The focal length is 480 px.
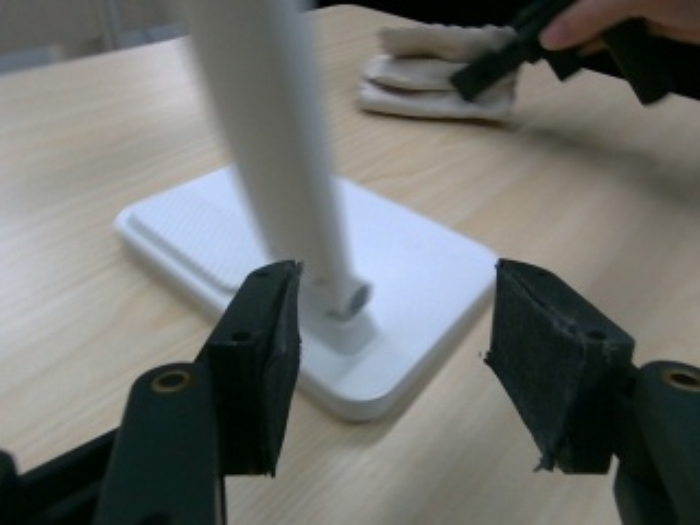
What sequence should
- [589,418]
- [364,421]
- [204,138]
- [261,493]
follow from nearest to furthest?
[589,418], [261,493], [364,421], [204,138]

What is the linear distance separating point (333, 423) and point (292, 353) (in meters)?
0.10

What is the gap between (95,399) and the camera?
186 millimetres

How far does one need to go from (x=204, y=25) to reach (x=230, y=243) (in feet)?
0.44

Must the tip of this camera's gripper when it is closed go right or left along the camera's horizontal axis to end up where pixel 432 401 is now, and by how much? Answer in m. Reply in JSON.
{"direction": "right", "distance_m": 0.022}

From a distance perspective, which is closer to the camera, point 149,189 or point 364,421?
point 364,421

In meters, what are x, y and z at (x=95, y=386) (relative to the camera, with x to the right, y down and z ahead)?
(-0.102, 0.049, 0.190)

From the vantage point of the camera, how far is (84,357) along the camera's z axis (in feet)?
0.66

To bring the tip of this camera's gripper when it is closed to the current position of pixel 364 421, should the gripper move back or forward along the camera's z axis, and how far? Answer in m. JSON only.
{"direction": "forward", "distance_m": 0.071}

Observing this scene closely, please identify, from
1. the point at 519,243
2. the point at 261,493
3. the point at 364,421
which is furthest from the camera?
the point at 519,243

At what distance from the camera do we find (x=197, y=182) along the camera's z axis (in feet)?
0.90

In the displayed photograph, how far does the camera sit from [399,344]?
193 millimetres

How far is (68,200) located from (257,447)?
0.876 feet

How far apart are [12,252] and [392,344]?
20.4 centimetres

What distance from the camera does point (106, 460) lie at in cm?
6.6

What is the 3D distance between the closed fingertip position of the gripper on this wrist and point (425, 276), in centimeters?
11.6

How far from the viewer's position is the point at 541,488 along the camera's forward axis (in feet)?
0.55

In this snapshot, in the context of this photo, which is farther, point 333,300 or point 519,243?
point 519,243

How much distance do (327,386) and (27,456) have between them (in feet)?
0.35

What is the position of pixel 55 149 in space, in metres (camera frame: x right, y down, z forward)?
(-0.203, -0.078, 0.328)

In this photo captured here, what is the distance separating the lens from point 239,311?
3.22 inches

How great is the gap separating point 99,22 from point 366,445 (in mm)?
1734

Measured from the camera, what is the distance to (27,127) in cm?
35.0

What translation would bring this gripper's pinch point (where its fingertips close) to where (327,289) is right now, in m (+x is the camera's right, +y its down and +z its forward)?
(-0.019, 0.002, 0.053)

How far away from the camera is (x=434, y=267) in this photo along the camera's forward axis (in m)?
0.23

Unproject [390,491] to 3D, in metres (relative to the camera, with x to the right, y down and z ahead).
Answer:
(0.014, 0.080, 0.165)
